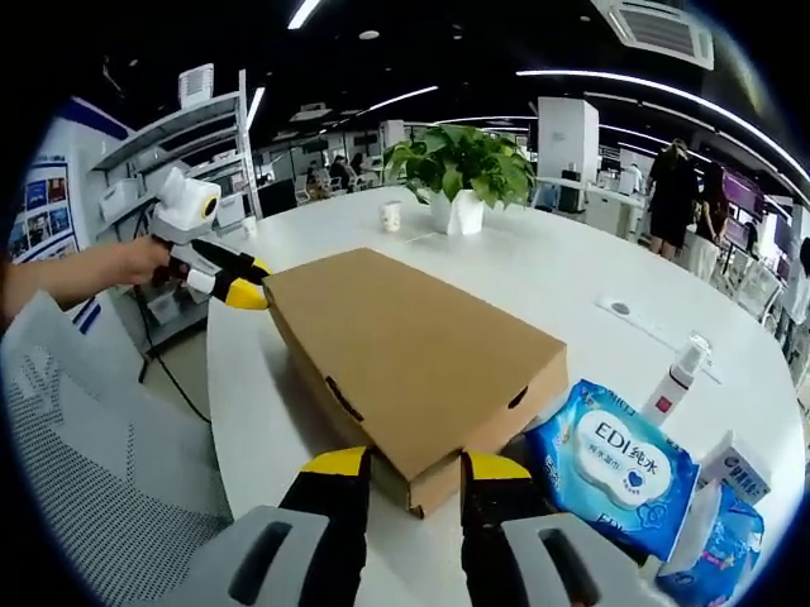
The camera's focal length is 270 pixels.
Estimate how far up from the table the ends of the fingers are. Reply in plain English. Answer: I'd estimate 0.098 meters.
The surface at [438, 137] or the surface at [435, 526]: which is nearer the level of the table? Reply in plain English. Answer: It's the surface at [435, 526].
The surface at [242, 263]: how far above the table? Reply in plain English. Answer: It's 0.126 meters up.
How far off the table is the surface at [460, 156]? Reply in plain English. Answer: Its height is 0.216 meters.
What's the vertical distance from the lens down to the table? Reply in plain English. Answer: It's 0.219 meters up.
